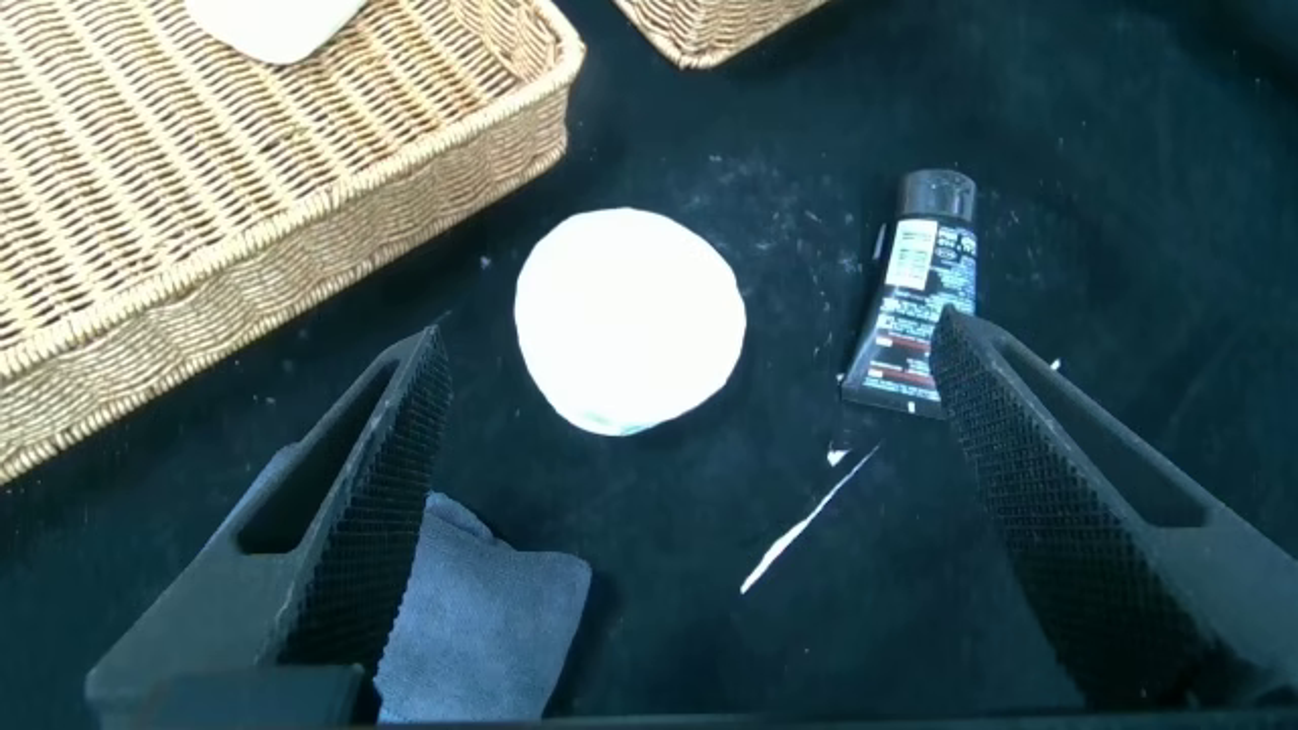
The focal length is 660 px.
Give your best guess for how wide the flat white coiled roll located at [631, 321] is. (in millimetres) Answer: 105
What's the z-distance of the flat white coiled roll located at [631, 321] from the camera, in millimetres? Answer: 292
